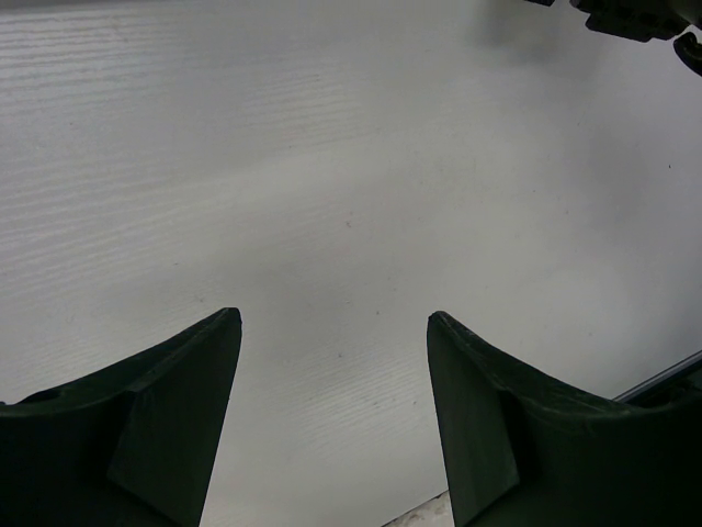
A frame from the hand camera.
[request] Could you check which is nearer to the camera, point x=213, y=226 or point x=596, y=60?
[reply] Point x=213, y=226.
[request] Is point x=419, y=142 less than 30 inches away from where the picture was taken?
[reply] Yep.
[request] Point x=416, y=392 vs point x=80, y=404: how much deeper into the scene is the first (inches)?
[reply] 10.5 inches.
[request] Checking: how far is point x=344, y=265 from my camera right now (inches)?
[reply] 11.0 inches.
